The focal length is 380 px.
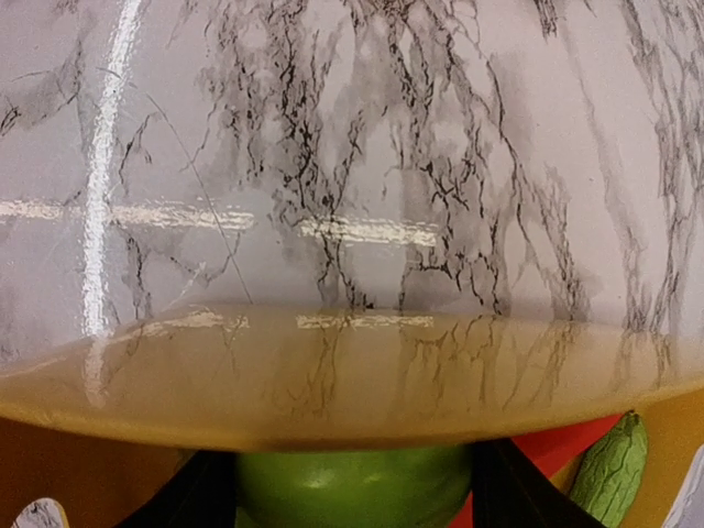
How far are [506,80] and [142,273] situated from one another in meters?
0.179

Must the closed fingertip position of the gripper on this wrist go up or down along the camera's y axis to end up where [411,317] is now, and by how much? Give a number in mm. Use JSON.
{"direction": "up", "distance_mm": 29}

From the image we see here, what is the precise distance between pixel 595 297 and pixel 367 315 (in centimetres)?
12.7

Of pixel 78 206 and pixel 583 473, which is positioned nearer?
pixel 78 206

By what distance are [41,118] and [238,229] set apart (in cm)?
10.4

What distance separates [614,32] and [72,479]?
33.9 centimetres

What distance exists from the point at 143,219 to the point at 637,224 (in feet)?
0.825

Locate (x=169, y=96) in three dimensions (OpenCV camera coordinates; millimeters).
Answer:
(-68, -65, 129)

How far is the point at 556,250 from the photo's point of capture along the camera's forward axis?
6.43 inches

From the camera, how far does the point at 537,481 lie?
62 mm

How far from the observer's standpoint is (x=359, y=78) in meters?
0.141

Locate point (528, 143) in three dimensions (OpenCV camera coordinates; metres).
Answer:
(0.086, -0.055, 0.156)

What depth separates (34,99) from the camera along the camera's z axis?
11.6 cm

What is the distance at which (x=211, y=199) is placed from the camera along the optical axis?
0.444 feet

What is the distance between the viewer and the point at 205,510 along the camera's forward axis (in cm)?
6.3

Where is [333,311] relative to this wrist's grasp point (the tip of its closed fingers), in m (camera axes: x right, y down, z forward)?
(-0.005, -0.032, 0.053)

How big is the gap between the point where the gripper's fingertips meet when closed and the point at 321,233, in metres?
0.080

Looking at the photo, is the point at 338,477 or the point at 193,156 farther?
the point at 193,156

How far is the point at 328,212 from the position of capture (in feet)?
0.470

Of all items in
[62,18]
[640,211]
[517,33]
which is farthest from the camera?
[640,211]

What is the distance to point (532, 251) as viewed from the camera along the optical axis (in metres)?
0.161

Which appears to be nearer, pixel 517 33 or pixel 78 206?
pixel 78 206

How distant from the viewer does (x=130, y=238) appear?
0.428 feet

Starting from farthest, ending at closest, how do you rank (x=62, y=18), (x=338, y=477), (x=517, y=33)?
(x=517, y=33)
(x=62, y=18)
(x=338, y=477)

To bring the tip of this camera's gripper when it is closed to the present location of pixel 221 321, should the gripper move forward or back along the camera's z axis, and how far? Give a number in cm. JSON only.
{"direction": "forward", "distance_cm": 4.1}

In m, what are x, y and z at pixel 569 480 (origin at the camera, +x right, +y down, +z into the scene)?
(0.137, 0.132, 0.174)

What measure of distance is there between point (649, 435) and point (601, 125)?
18.4cm
